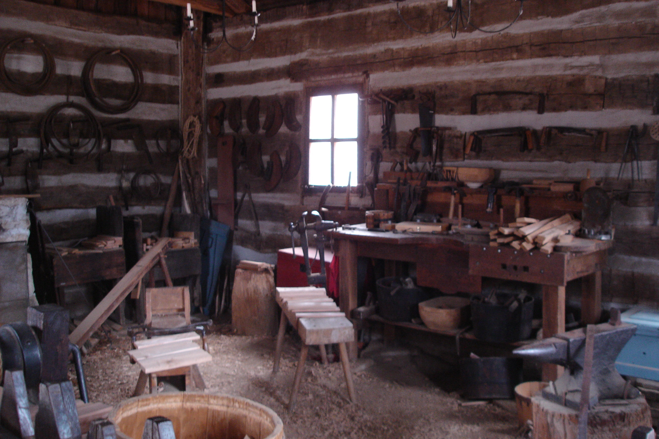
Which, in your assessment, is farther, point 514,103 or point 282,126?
point 282,126

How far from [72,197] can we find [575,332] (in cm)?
553

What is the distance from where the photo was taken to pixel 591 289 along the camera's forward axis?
428cm

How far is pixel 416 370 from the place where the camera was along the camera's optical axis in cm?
484

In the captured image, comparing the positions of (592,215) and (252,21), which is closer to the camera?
(592,215)

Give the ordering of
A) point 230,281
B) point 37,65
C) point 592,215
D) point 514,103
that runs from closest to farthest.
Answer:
point 592,215 → point 514,103 → point 37,65 → point 230,281

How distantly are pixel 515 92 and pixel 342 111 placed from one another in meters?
1.90

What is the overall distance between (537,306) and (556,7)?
2468mm

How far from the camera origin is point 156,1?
6.58 meters

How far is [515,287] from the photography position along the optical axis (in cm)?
479

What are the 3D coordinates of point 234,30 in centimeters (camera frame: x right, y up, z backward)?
(-115, 230, -676)

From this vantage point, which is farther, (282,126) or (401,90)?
(282,126)

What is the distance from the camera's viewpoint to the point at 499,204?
15.6ft

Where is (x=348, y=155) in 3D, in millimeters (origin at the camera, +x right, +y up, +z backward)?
(198, 679, -5891)

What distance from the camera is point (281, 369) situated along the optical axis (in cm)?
479

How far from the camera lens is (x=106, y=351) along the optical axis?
520 centimetres

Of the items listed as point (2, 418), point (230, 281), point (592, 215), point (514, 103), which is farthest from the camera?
point (230, 281)

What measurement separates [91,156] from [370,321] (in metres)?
3.58

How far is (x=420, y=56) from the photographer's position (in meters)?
5.28

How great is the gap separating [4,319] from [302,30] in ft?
13.4

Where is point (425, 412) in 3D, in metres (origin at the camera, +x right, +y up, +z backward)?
(0.69, -1.38, -3.97)

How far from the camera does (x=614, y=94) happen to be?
4281mm

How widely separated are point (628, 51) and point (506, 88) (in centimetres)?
95
